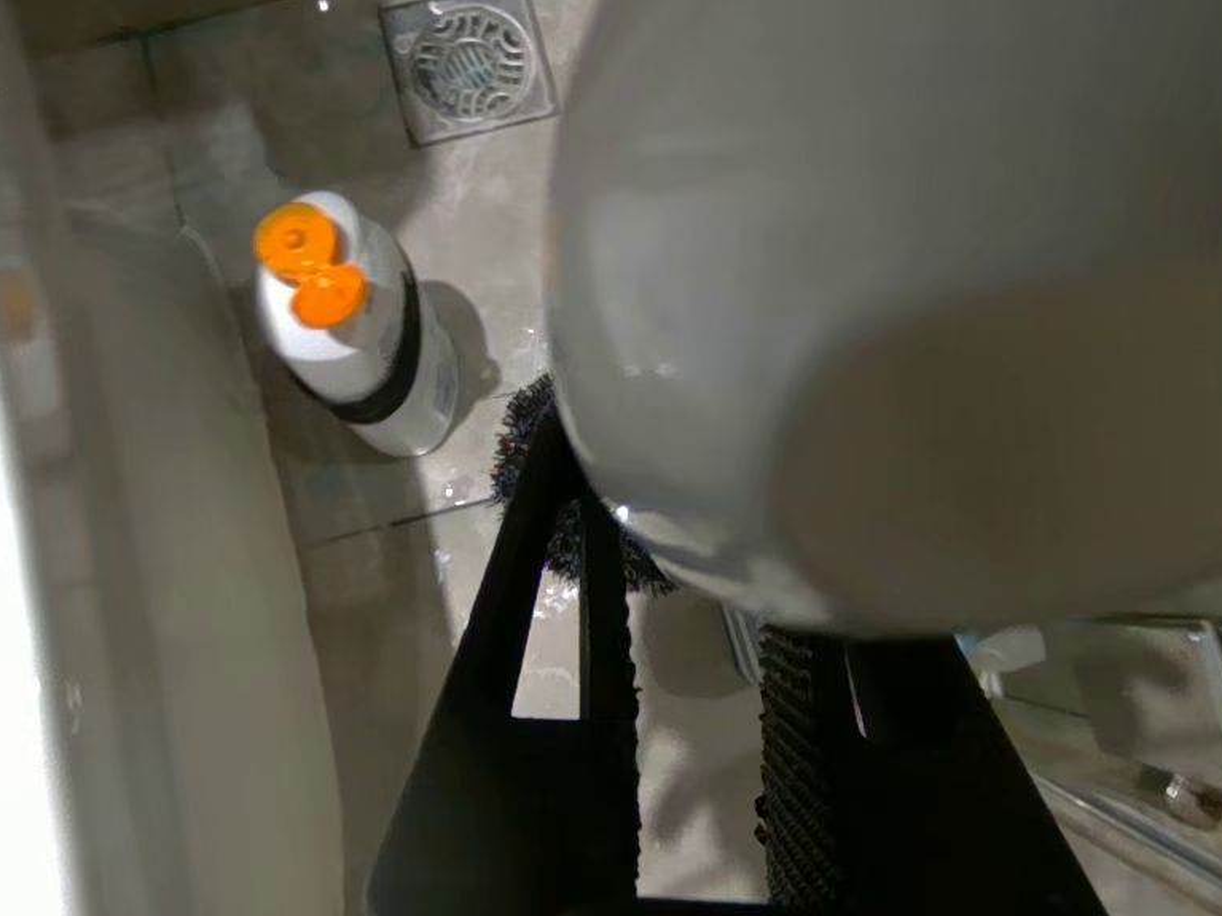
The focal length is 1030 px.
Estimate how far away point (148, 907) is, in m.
0.245
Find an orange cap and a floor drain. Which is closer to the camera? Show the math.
Orange cap: pixel (330, 297), depth ≈ 37.5 cm
Floor drain: pixel (472, 58), depth ≈ 67.1 cm
Depths: 37.5 < 67.1
Answer: orange cap
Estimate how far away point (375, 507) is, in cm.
63.4
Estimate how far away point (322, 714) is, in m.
0.610
